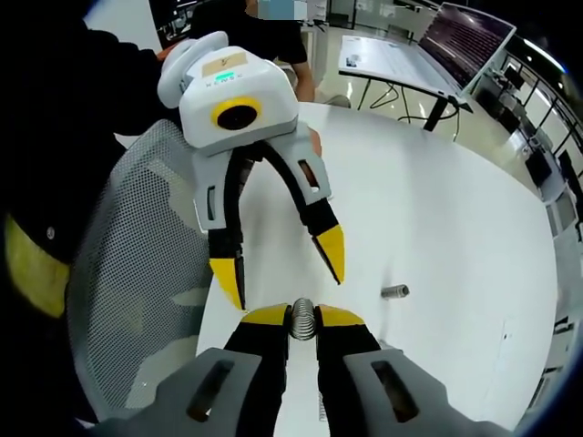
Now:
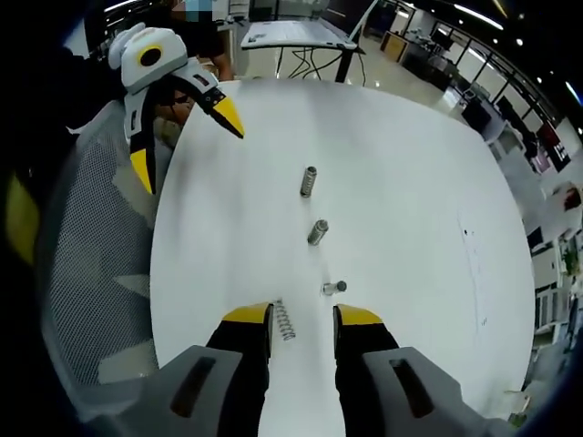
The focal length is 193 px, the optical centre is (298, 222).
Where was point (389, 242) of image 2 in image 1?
[440, 349]
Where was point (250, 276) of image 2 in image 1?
[308, 366]
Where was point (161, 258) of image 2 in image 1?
[215, 321]
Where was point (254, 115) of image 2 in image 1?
[344, 164]
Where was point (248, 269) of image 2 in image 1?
[307, 360]
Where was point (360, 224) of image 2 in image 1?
[424, 330]
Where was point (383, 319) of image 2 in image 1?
hidden
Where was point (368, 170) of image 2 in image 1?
[449, 267]
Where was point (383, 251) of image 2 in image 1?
[432, 357]
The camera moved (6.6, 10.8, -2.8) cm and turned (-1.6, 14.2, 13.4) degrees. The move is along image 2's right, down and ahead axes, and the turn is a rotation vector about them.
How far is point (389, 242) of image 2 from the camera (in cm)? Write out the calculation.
Match in image 1: (440, 349)
Lens distortion: too large to triangulate
Depth by eye ~ 27.1 cm
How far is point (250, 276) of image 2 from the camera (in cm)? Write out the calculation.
Match in image 1: (308, 366)
Lens distortion: too large to triangulate
Depth by eye ~ 23.1 cm
